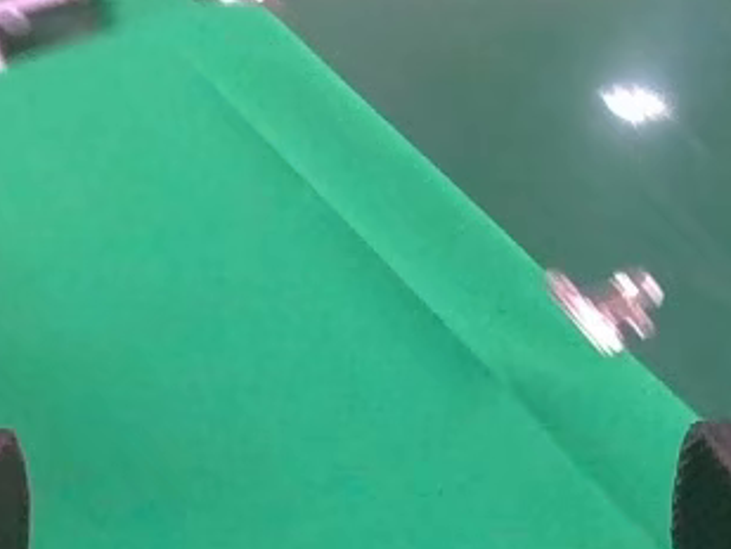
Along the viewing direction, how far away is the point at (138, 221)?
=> 81.3 cm, roughly.
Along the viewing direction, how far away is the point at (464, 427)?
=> 63.2 cm, roughly.
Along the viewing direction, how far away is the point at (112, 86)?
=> 96.2 cm, roughly.
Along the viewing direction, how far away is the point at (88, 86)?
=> 96.7 cm, roughly.
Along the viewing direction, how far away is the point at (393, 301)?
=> 72.0 cm, roughly.
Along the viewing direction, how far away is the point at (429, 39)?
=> 99.0 cm, roughly.
